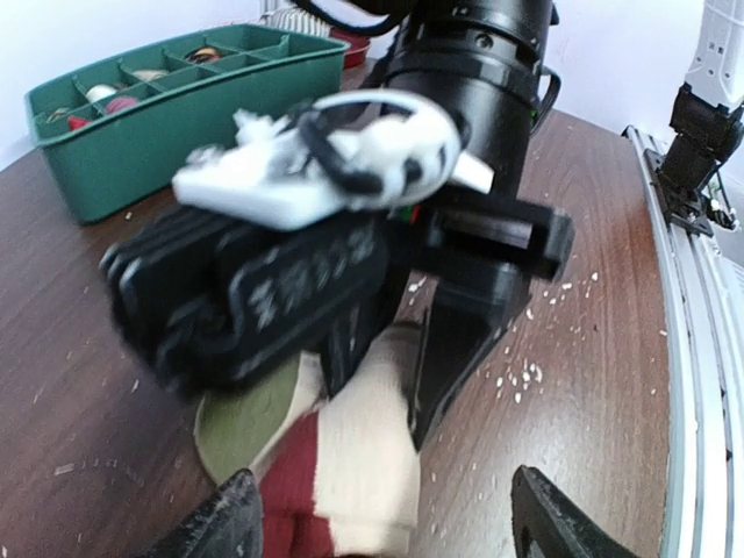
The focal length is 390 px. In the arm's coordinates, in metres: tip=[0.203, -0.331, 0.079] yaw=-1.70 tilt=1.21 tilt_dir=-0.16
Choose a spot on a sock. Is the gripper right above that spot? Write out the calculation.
Sock: at (340, 487)
Where the gripper would land: (379, 509)
Offset right in the image ≈ -0.013 m
Offset up in the image ≈ 0.006 m
Image right, in the arm's axes = (cos(yaw), sin(yaw)) = (cos(-1.70), sin(-1.70)) = (-0.129, -0.992)
Image up, in the arm's axes = (-sin(yaw), cos(yaw)) = (0.992, -0.129)
Move = offset right · image right + offset up · image up = -0.013 · (-0.129, -0.992) + 0.006 · (0.992, -0.129) = (0.008, 0.012) m
New position = tip + move = (0.203, -0.331) + (0.008, 0.012) = (0.211, -0.319) m
Length of the move = √(0.008² + 0.012²) = 0.014 m
Lined up (within 0.02 m)? 0.014 < 0.02, so yes
